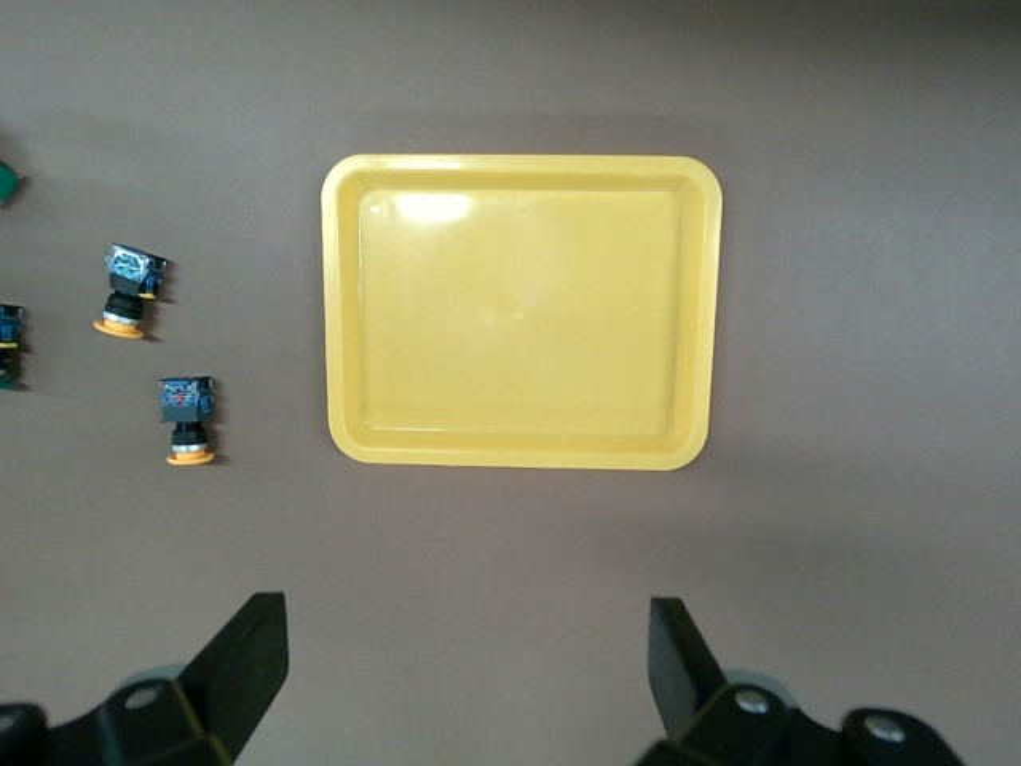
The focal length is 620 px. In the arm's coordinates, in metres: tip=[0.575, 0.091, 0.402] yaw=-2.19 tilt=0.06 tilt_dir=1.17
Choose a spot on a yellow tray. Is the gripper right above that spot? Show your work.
Yellow tray: at (522, 302)
Going straight down, the gripper lands at: (522, 394)
Offset right in the image ≈ 0.001 m
Offset up in the image ≈ 0.083 m
Image right, in the arm's axes = (cos(yaw), sin(yaw)) = (cos(-2.19), sin(-2.19)) = (-0.580, -0.814)
Image up, in the arm's axes = (-sin(yaw), cos(yaw)) = (0.814, -0.580)
Move = offset right × image right + offset up × image up = 0.001 × (-0.580, -0.814) + 0.083 × (0.814, -0.580) = (0.067, -0.049) m
New position = tip + move = (0.575, 0.091) + (0.067, -0.049) = (0.642, 0.042) m
Distance to move = √(0.067² + (-0.049)²) = 0.083 m
Lined up (within 0.02 m)? 0.083 ≥ 0.02, so no
